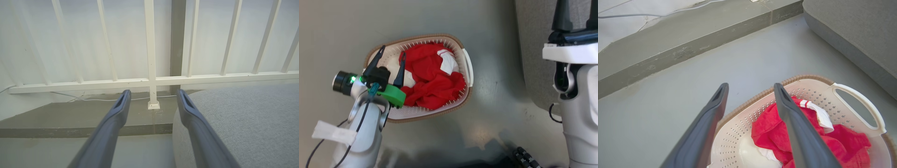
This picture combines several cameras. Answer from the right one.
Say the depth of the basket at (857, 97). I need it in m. Estimated at 0.198m.
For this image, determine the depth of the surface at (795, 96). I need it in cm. Estimated at 26.8cm.
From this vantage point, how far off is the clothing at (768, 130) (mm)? Approximately 245mm.
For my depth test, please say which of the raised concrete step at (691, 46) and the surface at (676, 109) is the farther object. The raised concrete step at (691, 46) is deeper.
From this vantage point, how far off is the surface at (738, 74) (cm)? It's about 43.4cm away.
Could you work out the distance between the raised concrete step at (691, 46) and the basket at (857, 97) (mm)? ~529mm
